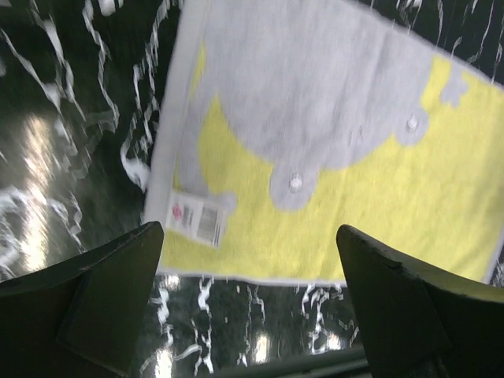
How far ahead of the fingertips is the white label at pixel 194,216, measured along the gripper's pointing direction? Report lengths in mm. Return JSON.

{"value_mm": 45}

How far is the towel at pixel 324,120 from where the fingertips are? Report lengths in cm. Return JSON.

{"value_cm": 15.6}

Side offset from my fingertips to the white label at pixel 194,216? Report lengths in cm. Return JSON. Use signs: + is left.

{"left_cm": 4.0}

